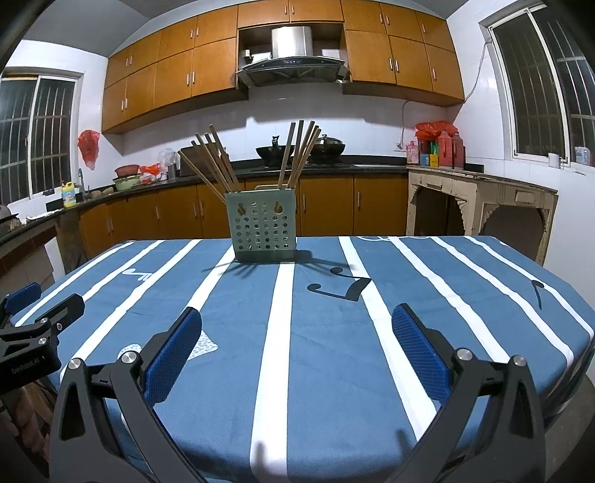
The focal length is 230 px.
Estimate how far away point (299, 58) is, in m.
1.340
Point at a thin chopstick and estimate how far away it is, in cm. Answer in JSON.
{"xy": [228, 165], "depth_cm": 37.8}
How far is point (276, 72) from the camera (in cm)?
150.8
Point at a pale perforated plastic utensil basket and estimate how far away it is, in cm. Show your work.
Position in the image: (261, 215)
Opposite edges: (229, 226), (295, 221)
Span in pixels = √((295 − 229)² + (226 − 221)²) = 66 px
True span ≈ 13.0 cm
Distance = focal length × true span / span in pixels = 230 × 13.0 / 66 = 45.3 cm
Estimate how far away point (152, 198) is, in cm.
161.3
